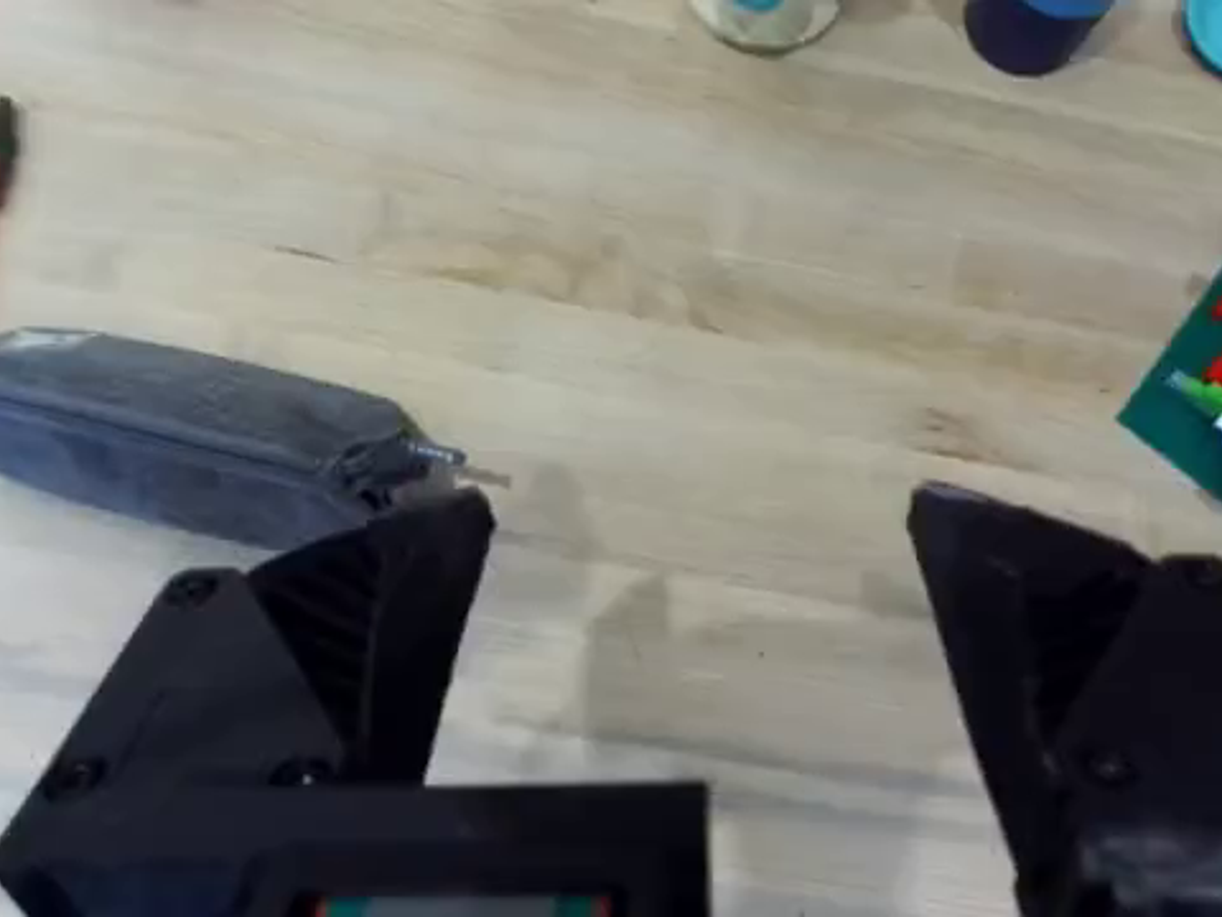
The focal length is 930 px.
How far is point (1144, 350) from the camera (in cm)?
54.2
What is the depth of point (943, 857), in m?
0.472
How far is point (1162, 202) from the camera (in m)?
0.564
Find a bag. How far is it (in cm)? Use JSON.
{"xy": [159, 439], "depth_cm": 39.5}
